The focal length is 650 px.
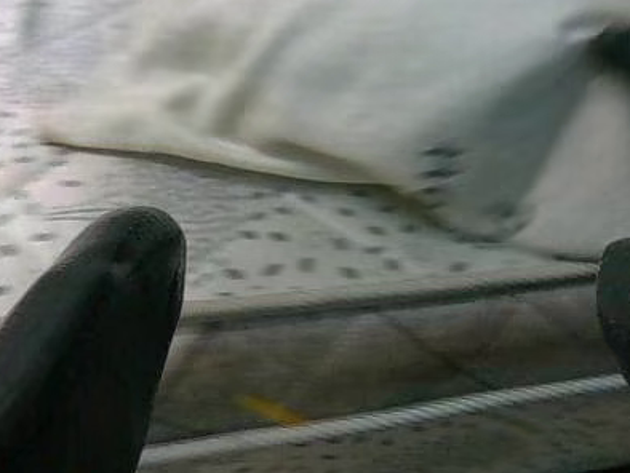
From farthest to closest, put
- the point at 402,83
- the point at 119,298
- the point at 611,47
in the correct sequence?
the point at 402,83 > the point at 611,47 > the point at 119,298

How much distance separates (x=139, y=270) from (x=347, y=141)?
0.232m

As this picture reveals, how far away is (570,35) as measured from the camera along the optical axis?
0.247 metres

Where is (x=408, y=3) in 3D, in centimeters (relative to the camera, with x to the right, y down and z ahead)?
(4.0, -9.9, 27.1)

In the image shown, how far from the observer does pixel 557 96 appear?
0.259 m

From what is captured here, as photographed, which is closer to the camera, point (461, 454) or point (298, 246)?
point (298, 246)

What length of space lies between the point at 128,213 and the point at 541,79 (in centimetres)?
21.2

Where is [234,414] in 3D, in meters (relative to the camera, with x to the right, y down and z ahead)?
(-0.036, 0.080, 0.299)

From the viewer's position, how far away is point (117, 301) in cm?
7.5

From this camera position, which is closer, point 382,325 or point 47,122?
point 382,325

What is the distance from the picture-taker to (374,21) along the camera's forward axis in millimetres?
277

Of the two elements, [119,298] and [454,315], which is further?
[454,315]

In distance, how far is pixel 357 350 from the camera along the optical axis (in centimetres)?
29.3

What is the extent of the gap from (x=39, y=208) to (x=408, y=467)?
0.239m

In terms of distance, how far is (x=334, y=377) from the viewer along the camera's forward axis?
29.6cm

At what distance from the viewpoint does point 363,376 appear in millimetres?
299

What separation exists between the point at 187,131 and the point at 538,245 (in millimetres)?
185

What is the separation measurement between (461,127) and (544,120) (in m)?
0.036

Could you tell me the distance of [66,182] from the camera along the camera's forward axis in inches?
12.91

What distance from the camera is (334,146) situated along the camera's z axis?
30.9 centimetres

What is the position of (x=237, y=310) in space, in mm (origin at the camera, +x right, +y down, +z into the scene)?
(-33, 32, 283)

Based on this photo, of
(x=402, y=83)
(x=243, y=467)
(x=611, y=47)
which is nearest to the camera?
(x=611, y=47)

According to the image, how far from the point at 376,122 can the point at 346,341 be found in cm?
10.0
